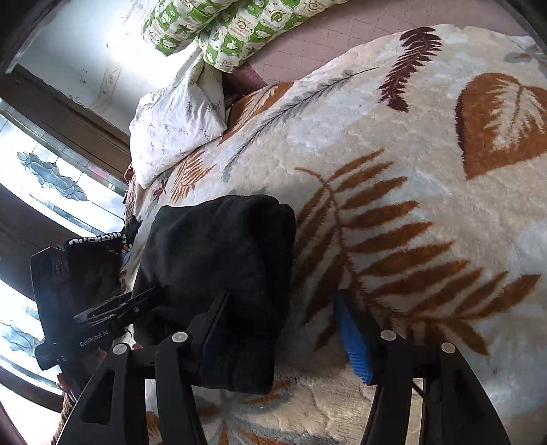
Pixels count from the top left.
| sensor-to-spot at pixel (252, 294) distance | 11.7 cm |
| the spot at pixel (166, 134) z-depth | 41.1 cm |
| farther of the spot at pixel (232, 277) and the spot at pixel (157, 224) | the spot at pixel (157, 224) |
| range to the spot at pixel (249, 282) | 12.0 cm |
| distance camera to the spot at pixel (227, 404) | 12.1 cm |
